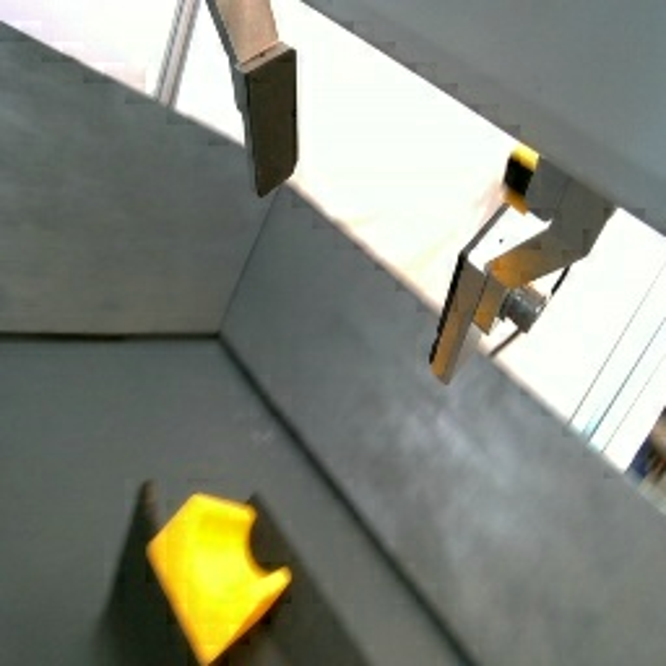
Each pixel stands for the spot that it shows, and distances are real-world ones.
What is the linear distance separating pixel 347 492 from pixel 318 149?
1.507 ft

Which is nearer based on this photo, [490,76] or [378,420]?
[490,76]

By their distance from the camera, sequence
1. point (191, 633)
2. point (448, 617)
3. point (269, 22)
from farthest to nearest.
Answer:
point (448, 617) > point (191, 633) > point (269, 22)

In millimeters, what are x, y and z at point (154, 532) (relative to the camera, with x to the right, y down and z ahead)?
(-84, 73, 200)

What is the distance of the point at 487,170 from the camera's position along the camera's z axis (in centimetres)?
56.4

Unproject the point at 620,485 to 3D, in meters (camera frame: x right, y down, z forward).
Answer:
(0.280, 0.106, 0.382)

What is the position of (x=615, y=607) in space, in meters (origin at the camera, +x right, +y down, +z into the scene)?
(0.243, 0.171, 0.339)

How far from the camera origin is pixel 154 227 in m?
0.45

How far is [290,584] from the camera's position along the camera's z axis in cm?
26.9

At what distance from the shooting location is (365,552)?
14.61 inches

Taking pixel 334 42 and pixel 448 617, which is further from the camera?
pixel 334 42

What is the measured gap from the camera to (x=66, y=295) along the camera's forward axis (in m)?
0.37

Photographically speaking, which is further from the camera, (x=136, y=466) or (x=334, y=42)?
(x=334, y=42)

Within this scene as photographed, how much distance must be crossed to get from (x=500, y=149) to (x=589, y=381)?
0.26 m

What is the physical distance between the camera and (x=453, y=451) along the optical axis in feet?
1.34

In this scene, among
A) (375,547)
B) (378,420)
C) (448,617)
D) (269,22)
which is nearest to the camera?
(269,22)

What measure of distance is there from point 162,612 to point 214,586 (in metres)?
0.04

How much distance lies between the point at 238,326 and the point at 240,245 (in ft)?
0.30

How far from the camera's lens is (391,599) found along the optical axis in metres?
0.35

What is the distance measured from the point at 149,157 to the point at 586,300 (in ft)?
1.72

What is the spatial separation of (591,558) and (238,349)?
0.39 meters

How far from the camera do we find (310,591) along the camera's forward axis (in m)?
0.27

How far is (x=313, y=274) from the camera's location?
531mm
